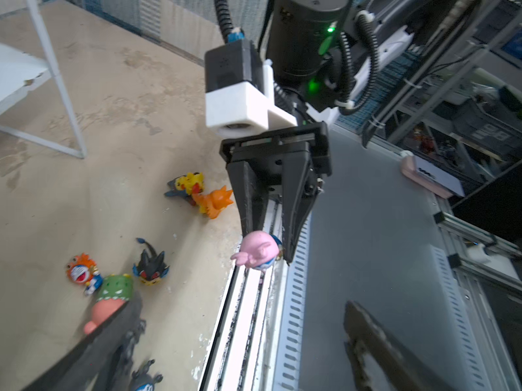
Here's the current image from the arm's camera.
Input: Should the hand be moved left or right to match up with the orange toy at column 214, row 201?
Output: Left
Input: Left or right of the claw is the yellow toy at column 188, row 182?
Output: Left
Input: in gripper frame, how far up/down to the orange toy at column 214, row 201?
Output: 111 millimetres down
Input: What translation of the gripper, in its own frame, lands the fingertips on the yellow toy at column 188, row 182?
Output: 94 millimetres left, then 81 millimetres down, then 298 millimetres forward
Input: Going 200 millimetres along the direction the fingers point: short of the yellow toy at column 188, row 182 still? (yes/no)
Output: Yes
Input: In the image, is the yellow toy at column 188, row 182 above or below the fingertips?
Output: Above
